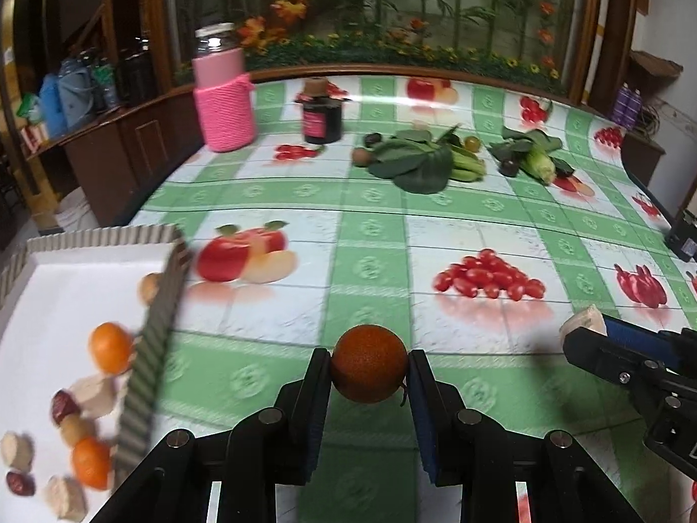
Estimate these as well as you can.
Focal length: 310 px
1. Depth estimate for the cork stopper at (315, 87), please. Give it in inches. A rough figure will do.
13 inches
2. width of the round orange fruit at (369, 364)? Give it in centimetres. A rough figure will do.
3 centimetres
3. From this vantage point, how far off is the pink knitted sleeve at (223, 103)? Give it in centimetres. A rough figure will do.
32 centimetres
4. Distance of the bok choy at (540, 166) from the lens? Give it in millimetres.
335 millimetres
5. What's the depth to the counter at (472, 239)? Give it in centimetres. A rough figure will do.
26 centimetres
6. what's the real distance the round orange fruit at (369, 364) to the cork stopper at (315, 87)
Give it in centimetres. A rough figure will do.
37 centimetres
